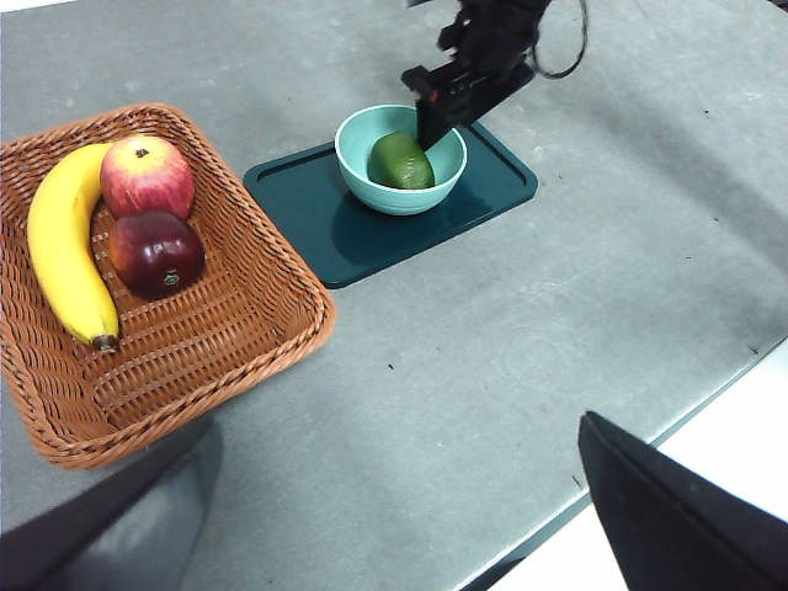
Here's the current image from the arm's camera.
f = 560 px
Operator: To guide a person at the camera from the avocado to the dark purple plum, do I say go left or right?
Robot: left
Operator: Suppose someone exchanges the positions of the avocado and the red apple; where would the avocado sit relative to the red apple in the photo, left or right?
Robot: left
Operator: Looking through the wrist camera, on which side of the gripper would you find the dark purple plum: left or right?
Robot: left
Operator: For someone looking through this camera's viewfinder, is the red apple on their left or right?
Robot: left
